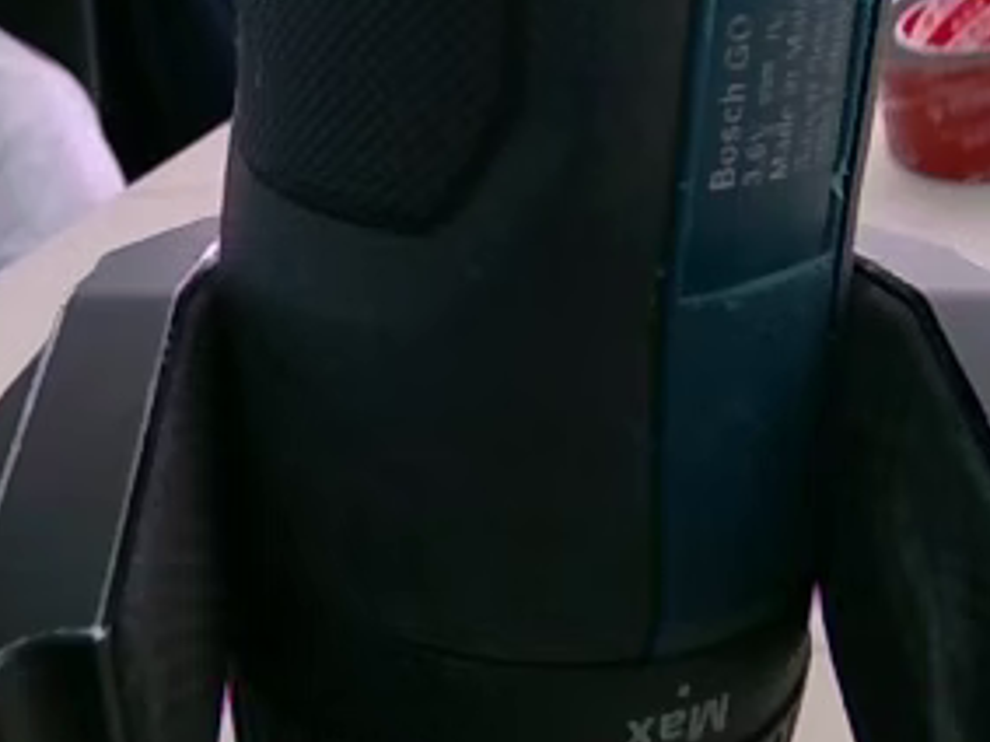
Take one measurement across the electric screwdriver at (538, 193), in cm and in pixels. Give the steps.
Real size ≈ 3.3 cm
Edges: (230, 186), (853, 201)
Apparent size = sqrt((853 - 230)^2 + (201 - 186)^2) = 623 px
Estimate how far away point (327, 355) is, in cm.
7.4
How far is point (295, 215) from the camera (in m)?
0.073
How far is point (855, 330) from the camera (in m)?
0.077
